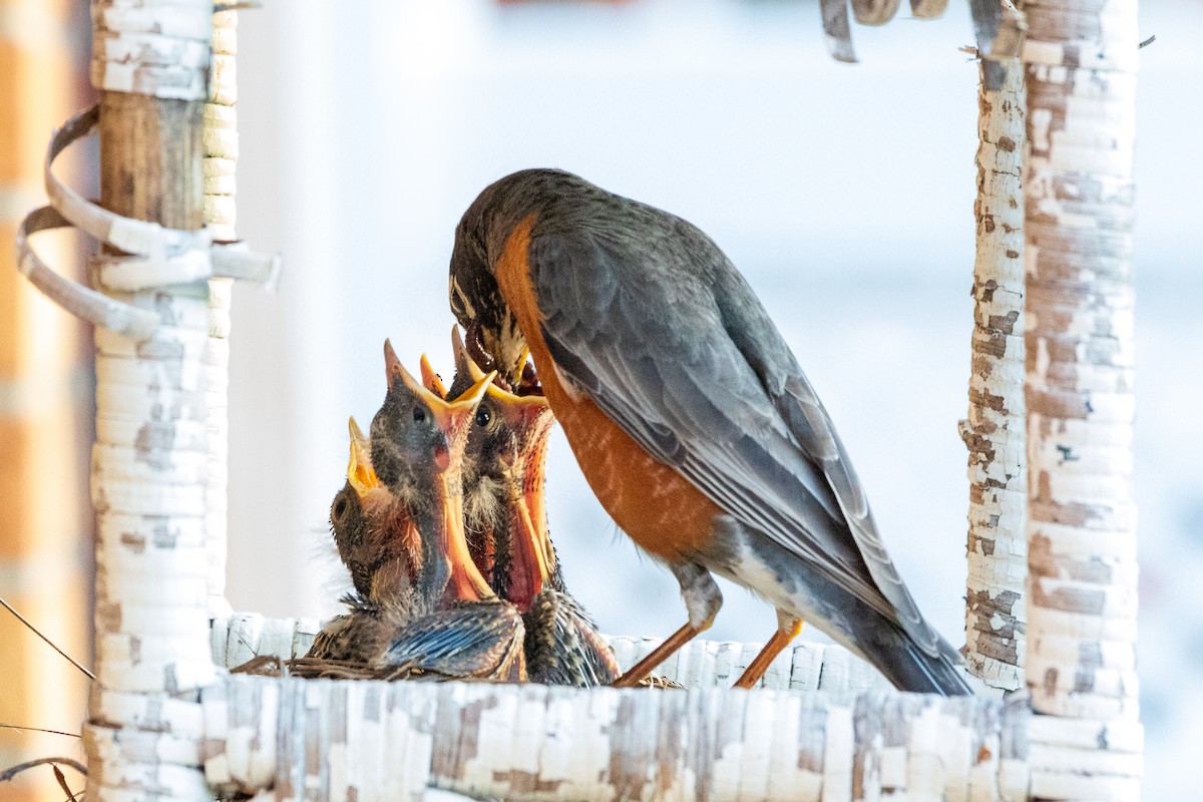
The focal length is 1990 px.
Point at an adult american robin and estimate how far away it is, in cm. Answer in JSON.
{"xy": [688, 415], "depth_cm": 62.0}
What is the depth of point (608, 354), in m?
0.630
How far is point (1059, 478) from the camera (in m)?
0.494
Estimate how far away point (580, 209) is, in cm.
68.3
